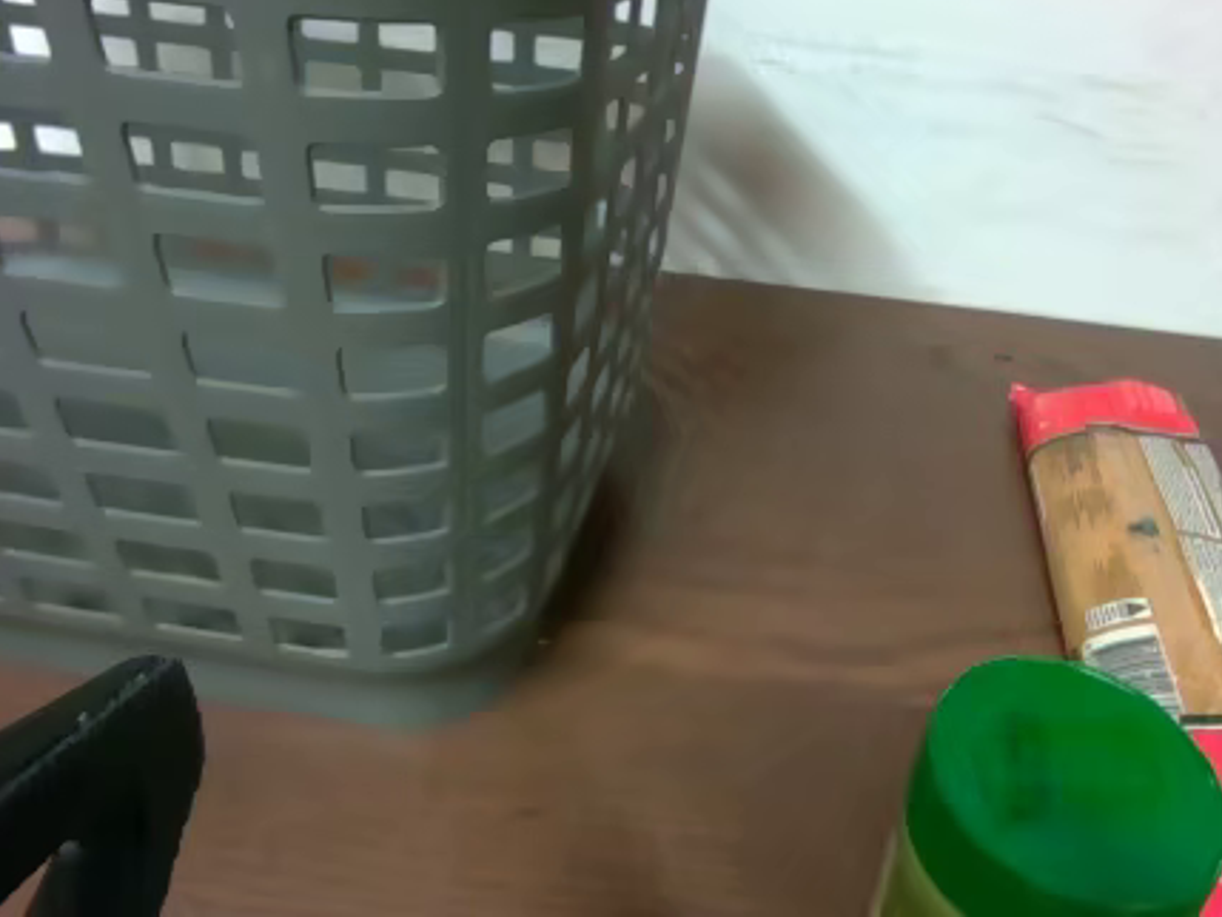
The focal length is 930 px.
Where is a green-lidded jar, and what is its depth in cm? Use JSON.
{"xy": [1061, 790], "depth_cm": 14.5}
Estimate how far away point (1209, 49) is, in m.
0.533
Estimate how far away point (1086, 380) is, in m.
0.547
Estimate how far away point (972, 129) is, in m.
0.567
